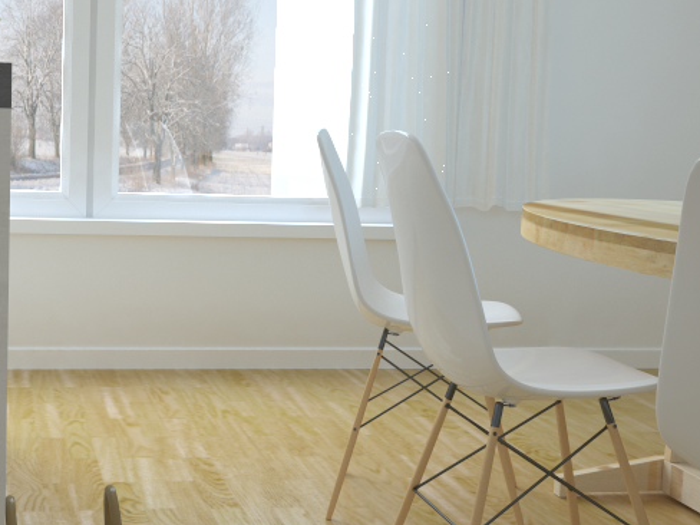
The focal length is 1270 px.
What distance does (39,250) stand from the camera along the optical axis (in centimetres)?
445

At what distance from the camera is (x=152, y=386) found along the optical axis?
430 cm

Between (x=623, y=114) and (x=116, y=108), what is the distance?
194cm

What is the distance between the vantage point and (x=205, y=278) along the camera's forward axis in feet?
15.2

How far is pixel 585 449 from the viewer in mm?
3761

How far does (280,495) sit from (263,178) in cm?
186

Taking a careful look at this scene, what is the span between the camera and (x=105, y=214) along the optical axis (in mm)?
4563

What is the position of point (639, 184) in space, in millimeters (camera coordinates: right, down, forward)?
(1109, -303, 5051)

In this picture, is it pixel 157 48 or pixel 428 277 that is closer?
pixel 428 277

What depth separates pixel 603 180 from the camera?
501cm

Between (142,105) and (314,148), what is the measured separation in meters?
0.67

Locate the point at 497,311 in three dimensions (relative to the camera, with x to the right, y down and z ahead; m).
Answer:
(0.36, 0.12, 3.16)

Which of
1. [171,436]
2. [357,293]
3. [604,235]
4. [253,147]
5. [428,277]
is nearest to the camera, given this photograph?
[428,277]

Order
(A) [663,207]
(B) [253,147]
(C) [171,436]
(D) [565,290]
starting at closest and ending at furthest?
(A) [663,207]
(C) [171,436]
(B) [253,147]
(D) [565,290]

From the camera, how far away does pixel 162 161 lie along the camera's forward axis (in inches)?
182

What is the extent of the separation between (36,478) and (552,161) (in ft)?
8.41

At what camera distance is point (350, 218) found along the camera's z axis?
3.21 meters

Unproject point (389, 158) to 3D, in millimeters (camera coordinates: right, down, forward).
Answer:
(69, -187, 2302)

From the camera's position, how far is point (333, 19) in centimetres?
475

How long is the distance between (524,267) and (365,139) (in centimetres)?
83

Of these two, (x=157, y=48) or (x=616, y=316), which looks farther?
(x=616, y=316)

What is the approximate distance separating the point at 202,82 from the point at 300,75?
0.37 m

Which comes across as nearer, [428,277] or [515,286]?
[428,277]
